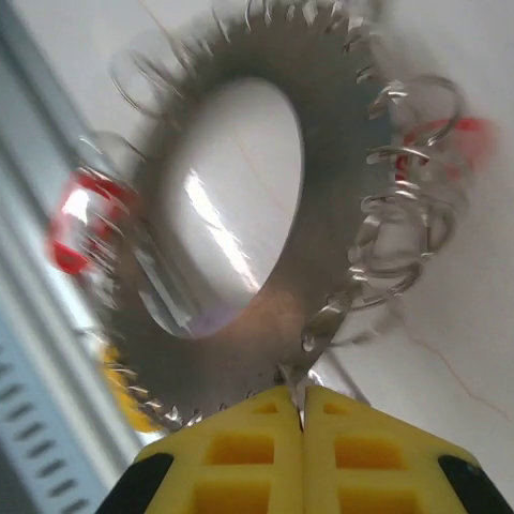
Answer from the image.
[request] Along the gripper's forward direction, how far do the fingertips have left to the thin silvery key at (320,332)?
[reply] 31 mm
